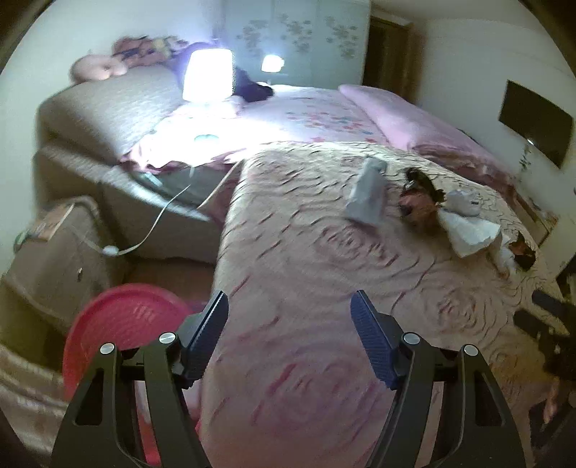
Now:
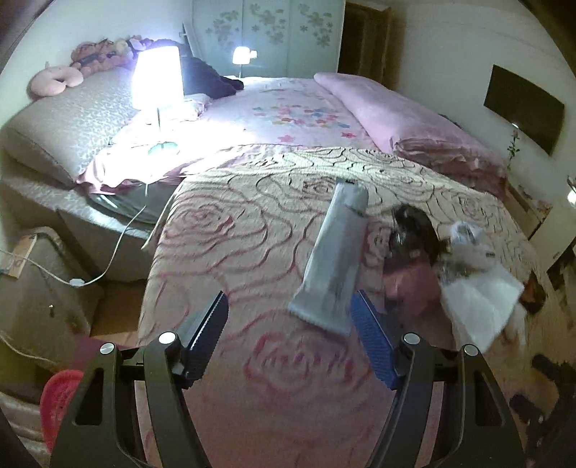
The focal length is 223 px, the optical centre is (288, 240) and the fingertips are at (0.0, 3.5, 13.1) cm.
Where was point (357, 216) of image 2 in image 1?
[380, 174]
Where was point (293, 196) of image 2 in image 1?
[336, 163]
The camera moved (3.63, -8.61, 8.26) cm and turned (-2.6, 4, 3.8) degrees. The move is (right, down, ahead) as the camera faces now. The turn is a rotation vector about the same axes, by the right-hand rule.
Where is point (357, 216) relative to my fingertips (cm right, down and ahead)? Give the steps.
In image 1: (380, 174)
Lens distortion: too large to triangulate
Estimated depth ≈ 19.1 cm
Right of the camera ≈ 6.2 cm
Down from the camera ≈ -2.1 cm
From the fingertips = (right, down, depth) - fingertips = (6.2, -2.1, 19.1) - (0.0, 3.5, 13.1) = (6.2, -5.6, 6.0) cm
Would the fingertips close on that exact spot? no
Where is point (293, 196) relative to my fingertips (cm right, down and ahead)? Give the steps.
In image 1: (336, 163)
Lens distortion: too large to triangulate
Estimated depth ≈ 23.3 cm
Right of the camera = (x - centre x) · depth / focal length = (293 - 288) · 23.3 / 223 = 0.5 cm
Down from the camera = (y - centre y) · depth / focal length = (196 - 240) · 23.3 / 223 = -4.6 cm
From the fingertips = (right, down, depth) - fingertips = (0.5, -4.6, 23.3) - (0.0, 3.5, 13.1) = (0.5, -8.1, 10.2) cm
Would the fingertips close on that exact spot? no
